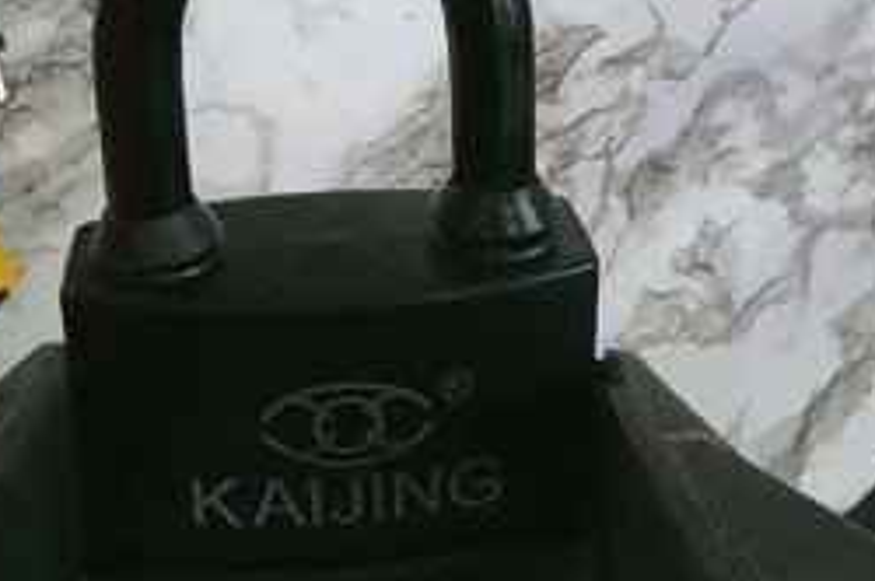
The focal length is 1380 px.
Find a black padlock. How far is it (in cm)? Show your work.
Location: (327, 404)
Edges: (68, 259), (593, 259)
Span in the image = 593 - 68 = 525 px
True span ~ 5.2 cm
Distance = focal length * true span / span in the image = 1380 * 5.2 / 525 = 13.7 cm
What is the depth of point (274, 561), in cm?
13.6
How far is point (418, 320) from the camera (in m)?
0.128
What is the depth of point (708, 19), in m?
0.450
